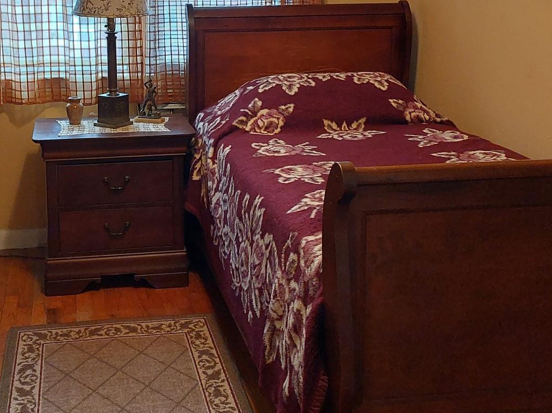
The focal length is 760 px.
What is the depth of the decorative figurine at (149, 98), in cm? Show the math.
Edges: (148, 79), (158, 122)
Physical span ≈ 18.5 cm
Apparent span = √((158 − 148)² + (122 − 79)²) = 44 px
Distance from the camera = focal length × physical span ÷ apparent span = 760 × 18.5 ÷ 44 = 319.5 cm
